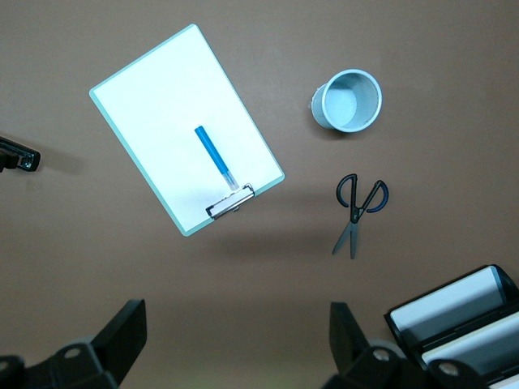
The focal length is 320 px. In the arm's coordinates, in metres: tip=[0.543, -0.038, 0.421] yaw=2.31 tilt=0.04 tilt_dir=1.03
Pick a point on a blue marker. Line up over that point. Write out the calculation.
Blue marker: pixel (199, 130)
Where the gripper would land: (250, 193)
Offset right in the image ≈ -0.088 m
Offset up in the image ≈ 0.114 m
Image right, in the arm's axes = (cos(yaw), sin(yaw)) = (cos(2.31), sin(2.31)) = (-0.674, 0.739)
Image up, in the arm's axes = (-sin(yaw), cos(yaw)) = (-0.739, -0.674)
Move = offset right × image right + offset up × image up = -0.088 × (-0.674, 0.739) + 0.114 × (-0.739, -0.674) = (-0.025, -0.142) m
Goal = tip + move = (0.543, -0.038) + (-0.025, -0.142) = (0.518, -0.180) m
Length of the move = √((-0.025)² + (-0.142)²) = 0.144 m
Already lined up (within 0.02 m)? 0.144 ≥ 0.02, so no
